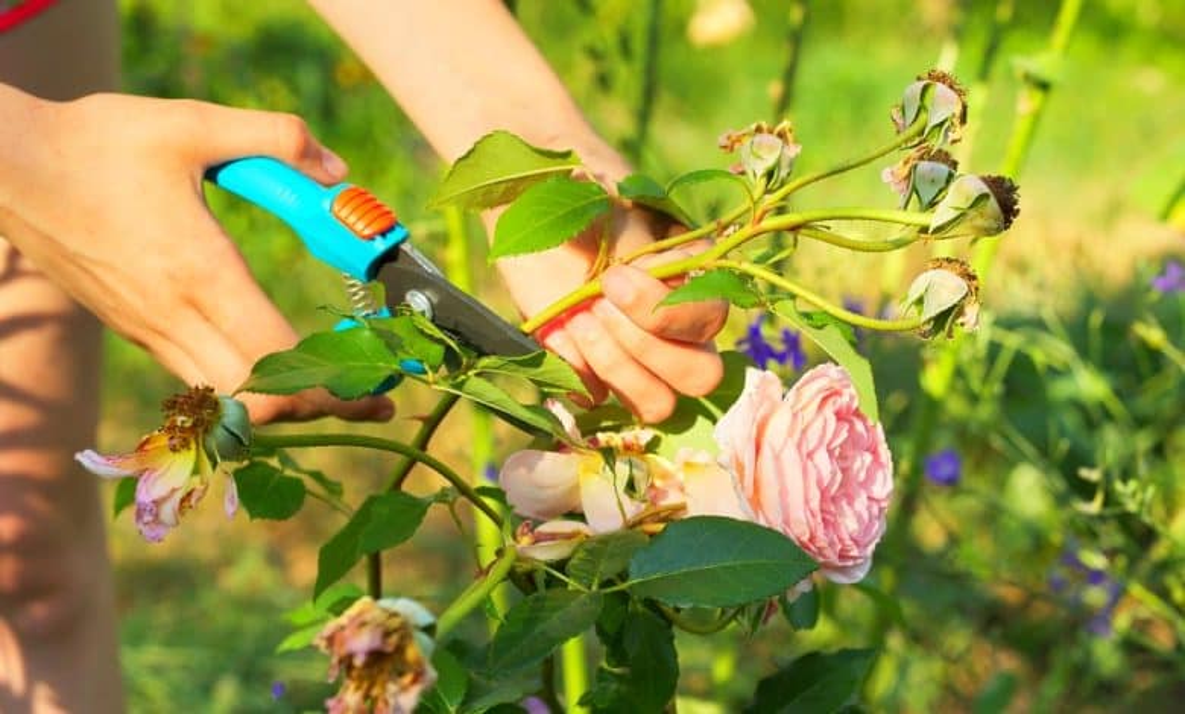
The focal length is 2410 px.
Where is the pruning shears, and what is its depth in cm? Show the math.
Location: (369, 251)
Opposite edges: (227, 163), (521, 354)
Size in pixels = √((521 - 227)² + (354 - 163)²) = 351 px
Physical size ≈ 15.9 cm
Depth = focal length × physical size / size in pixels = 2410 × 15.9 / 351 = 109.2 cm
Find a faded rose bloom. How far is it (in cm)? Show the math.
Location: (608, 488)
Opposite edges: (508, 494), (733, 479)
Size in pixels = √((733 - 508)² + (494 - 479)²) = 225 px
Physical size ≈ 9.7 cm
Depth = focal length × physical size / size in pixels = 2410 × 9.7 / 225 = 103.9 cm
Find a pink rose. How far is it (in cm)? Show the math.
Location: (812, 465)
Opposite edges: (757, 369), (868, 568)
Size in pixels = √((868 - 757)² + (568 - 369)²) = 228 px
Physical size ≈ 9.5 cm
Depth = focal length × physical size / size in pixels = 2410 × 9.5 / 228 = 100.4 cm
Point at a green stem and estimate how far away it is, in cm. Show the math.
Location: (731, 245)
Opposite edges: (518, 327), (929, 214)
Size in pixels = √((929 - 518)² + (327 - 214)²) = 426 px
Physical size ≈ 17.6 cm
Depth = focal length × physical size / size in pixels = 2410 × 17.6 / 426 = 99.6 cm
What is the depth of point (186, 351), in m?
1.121
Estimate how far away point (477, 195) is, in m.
1.036
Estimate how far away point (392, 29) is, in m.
1.214
